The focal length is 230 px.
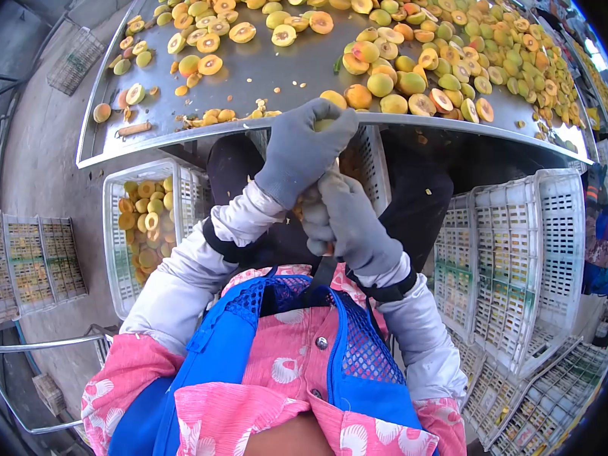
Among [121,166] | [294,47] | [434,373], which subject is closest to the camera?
[434,373]

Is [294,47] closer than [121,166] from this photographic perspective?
Yes

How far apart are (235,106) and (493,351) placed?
0.947 metres

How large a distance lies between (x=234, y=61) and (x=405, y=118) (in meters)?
0.422

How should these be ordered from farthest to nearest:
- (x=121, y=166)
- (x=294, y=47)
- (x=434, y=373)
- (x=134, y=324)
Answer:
(x=121, y=166) > (x=294, y=47) > (x=434, y=373) > (x=134, y=324)

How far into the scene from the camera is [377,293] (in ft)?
0.900

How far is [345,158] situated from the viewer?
2.518 ft

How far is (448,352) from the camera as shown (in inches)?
8.99

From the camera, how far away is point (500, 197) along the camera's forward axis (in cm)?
44.1

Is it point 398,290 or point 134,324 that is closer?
point 134,324

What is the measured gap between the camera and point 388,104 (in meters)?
0.421

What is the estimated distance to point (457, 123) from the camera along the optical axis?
15.81 inches

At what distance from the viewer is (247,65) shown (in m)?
0.449

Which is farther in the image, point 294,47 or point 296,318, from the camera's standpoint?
point 294,47

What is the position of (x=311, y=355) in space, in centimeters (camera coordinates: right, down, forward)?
(1.0, 13.2, 21.7)

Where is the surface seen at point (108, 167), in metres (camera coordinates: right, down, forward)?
(-1.054, -0.321, 0.904)

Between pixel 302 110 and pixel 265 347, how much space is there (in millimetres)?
251

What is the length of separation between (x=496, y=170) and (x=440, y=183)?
1.101 metres

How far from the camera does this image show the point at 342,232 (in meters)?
0.241

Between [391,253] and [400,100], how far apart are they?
0.360 meters

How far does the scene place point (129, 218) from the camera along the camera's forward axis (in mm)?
685

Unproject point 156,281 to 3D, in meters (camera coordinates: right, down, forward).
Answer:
(-0.190, 0.071, 0.253)

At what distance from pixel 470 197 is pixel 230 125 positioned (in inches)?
26.74
